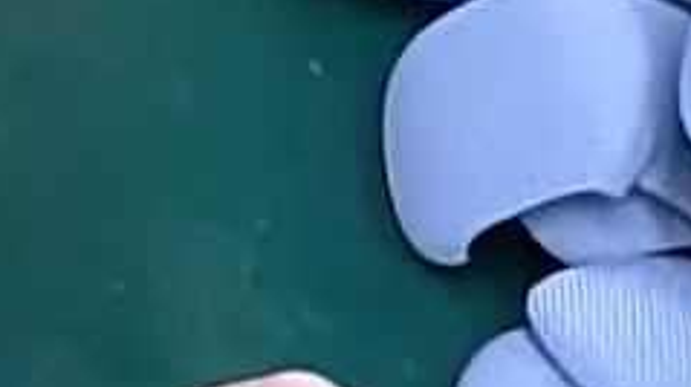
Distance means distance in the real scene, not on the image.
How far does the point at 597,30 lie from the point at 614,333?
9.5cm

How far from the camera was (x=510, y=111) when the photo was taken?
0.45m

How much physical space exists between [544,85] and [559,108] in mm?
11

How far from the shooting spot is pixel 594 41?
1.491 feet

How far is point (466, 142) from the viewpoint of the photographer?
0.45 m

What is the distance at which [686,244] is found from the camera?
1.436 ft

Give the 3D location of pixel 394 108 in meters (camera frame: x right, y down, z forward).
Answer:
(0.014, -0.024, 0.466)

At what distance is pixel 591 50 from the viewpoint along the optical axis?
45.3 centimetres

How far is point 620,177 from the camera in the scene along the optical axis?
42.4 cm

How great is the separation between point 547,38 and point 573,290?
8.2 centimetres

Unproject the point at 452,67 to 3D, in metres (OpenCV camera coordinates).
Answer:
(0.030, -0.035, 0.468)

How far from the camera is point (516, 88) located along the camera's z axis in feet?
1.49

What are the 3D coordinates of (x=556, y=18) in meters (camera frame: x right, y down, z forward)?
(0.058, -0.048, 0.465)

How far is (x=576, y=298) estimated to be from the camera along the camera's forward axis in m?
0.41

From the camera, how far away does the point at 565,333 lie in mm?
406

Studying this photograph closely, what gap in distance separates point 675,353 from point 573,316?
0.084 ft
